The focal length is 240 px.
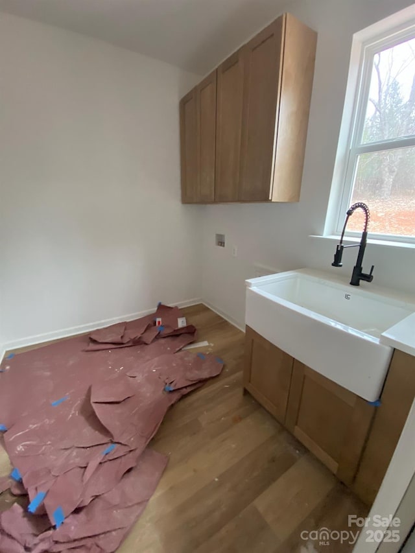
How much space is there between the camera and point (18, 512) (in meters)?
1.06

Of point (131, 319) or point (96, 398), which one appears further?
point (131, 319)

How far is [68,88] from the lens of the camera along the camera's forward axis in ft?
6.68

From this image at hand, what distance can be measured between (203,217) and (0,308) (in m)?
2.25

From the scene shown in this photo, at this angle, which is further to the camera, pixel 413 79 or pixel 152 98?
pixel 152 98

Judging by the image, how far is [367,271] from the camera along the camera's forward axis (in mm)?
1470

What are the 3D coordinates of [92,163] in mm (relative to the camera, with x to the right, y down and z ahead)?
(-1089, -1068, 2260)

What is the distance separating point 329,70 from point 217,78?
0.86m

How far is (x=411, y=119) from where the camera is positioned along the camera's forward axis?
1.32 m

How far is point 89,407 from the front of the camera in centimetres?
164

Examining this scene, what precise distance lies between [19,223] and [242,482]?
8.25ft

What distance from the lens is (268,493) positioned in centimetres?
118

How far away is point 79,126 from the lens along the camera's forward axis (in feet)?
7.01

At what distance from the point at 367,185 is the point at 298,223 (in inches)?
19.3

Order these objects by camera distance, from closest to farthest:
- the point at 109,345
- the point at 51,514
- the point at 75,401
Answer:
the point at 51,514 → the point at 75,401 → the point at 109,345

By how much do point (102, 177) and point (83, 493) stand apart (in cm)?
237

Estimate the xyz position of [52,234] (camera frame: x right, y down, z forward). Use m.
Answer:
(-1.45, -0.39, 2.22)

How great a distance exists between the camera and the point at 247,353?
1.64 metres

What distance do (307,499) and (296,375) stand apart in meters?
0.57

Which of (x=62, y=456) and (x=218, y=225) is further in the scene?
(x=218, y=225)

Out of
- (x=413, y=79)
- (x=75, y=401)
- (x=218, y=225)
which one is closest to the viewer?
(x=413, y=79)

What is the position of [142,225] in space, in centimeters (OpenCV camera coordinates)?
(-72, -57, 265)

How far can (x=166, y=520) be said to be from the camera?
108 cm
